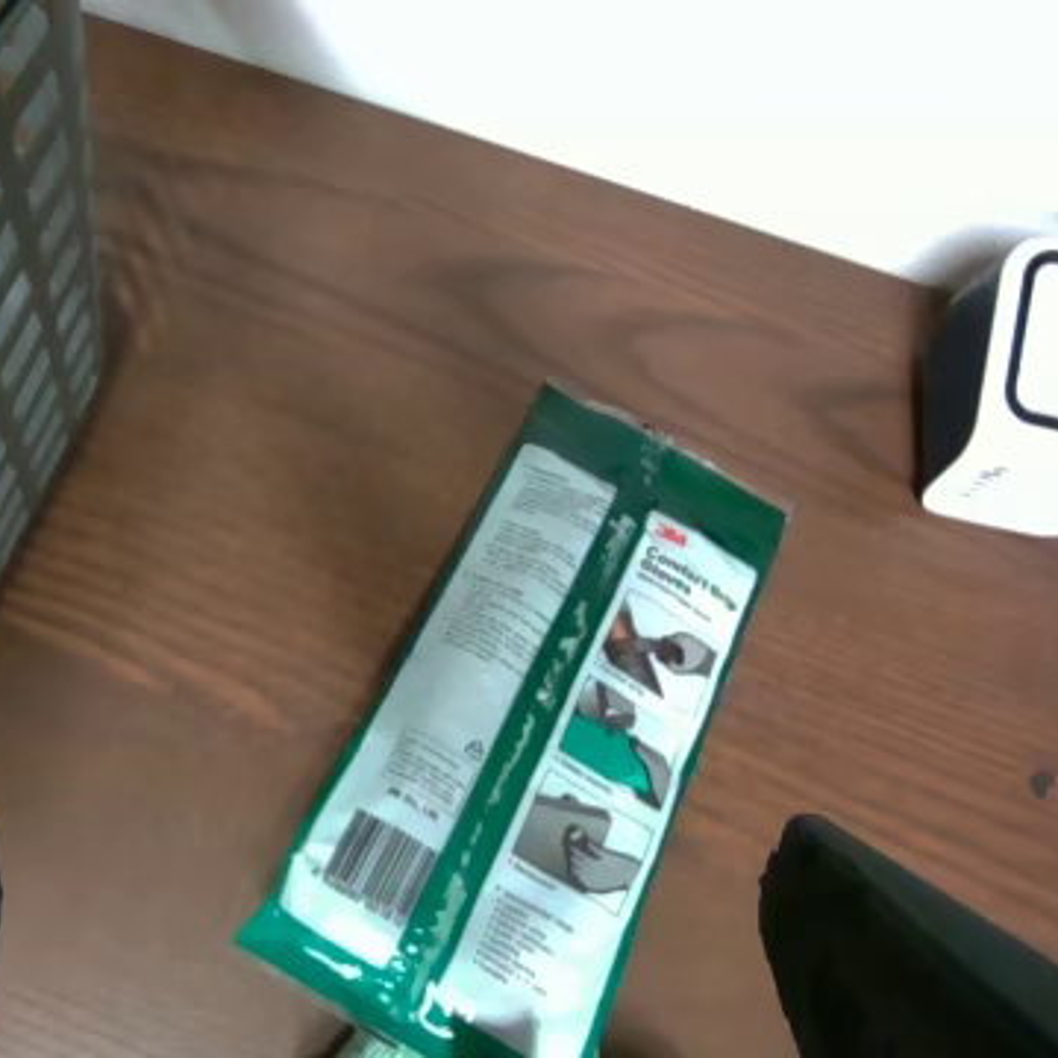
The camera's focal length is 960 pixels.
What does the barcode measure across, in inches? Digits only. 1.3
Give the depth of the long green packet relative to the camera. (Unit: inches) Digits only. 14.1
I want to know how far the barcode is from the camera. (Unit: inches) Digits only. 14.3
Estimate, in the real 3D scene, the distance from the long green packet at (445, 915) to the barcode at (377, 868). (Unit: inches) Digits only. 1.2
